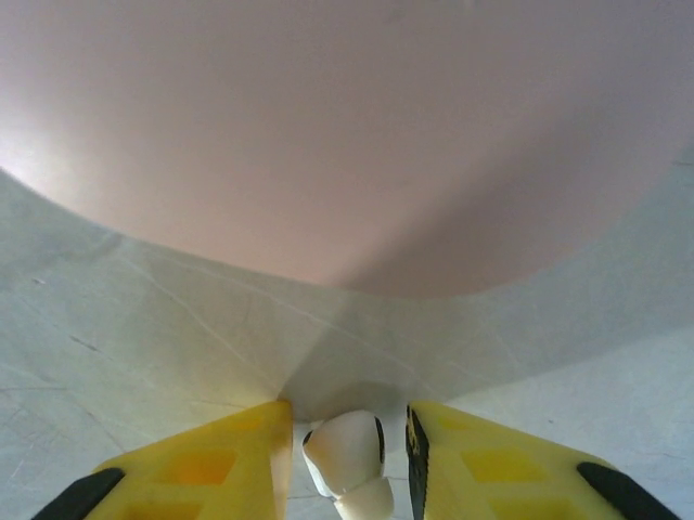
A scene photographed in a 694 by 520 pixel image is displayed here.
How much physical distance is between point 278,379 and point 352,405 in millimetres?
19

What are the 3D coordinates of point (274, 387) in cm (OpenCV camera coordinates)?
(-1.4, 2.6, 8.7)

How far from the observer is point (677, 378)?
0.101 meters

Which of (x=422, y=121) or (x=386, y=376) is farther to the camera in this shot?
(x=386, y=376)

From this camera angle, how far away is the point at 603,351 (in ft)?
0.301

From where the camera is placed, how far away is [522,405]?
0.101 metres

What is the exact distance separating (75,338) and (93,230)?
0.078 ft

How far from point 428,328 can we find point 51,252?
6.4cm

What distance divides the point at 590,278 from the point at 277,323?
0.058 metres

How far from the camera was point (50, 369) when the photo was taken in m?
0.077

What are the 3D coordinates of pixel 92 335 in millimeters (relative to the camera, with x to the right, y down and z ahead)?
(-43, 13, 73)

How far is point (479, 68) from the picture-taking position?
47 mm

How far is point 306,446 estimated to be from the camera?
94mm

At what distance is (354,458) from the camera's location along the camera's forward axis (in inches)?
3.58

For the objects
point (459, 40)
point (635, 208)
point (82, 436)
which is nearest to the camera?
point (459, 40)

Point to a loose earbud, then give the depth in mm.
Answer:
[347, 450], 91 mm

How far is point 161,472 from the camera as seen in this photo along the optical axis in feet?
0.208

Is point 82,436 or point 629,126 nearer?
point 629,126
